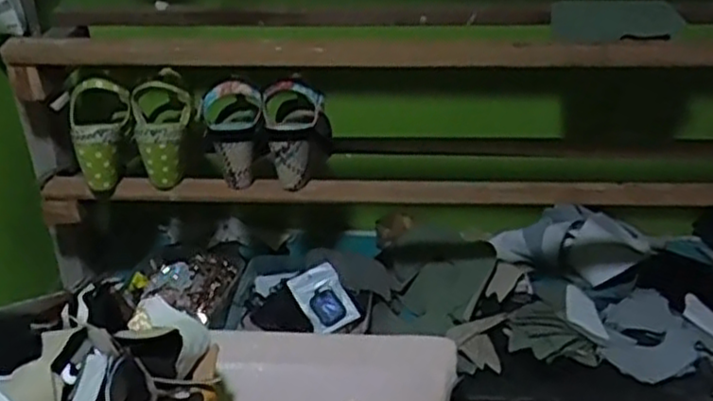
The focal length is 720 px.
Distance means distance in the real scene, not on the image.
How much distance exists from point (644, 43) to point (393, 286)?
1.719 feet

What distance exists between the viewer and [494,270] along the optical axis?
1085 millimetres

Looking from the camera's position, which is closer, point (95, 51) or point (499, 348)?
point (95, 51)

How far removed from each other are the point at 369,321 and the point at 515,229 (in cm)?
35.1

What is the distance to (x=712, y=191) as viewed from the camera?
3.058 feet

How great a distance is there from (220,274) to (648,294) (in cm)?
65.4

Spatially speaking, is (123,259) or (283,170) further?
(123,259)

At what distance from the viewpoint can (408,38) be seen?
870mm

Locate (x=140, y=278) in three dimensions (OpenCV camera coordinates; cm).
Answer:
(-31.9, 11.5, 106.8)

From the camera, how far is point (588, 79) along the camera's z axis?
0.900 meters

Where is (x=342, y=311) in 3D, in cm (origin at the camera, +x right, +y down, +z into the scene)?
(-1.9, 15.5, 100.6)

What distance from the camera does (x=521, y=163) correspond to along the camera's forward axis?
103.5cm

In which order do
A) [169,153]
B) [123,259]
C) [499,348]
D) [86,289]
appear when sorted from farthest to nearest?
[123,259]
[499,348]
[169,153]
[86,289]

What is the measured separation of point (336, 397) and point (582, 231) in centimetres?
55.8

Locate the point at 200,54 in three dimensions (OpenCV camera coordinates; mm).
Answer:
(-182, -171, 844)

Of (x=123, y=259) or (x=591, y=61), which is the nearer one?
(x=591, y=61)

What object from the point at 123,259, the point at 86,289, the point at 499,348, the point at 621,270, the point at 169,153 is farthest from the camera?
the point at 123,259

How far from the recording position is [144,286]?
104.1 cm

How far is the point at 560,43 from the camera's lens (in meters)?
0.804

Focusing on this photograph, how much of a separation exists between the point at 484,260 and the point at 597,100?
282 mm

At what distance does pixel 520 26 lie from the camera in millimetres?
897

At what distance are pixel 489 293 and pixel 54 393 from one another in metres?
0.693

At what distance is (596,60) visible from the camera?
2.633ft
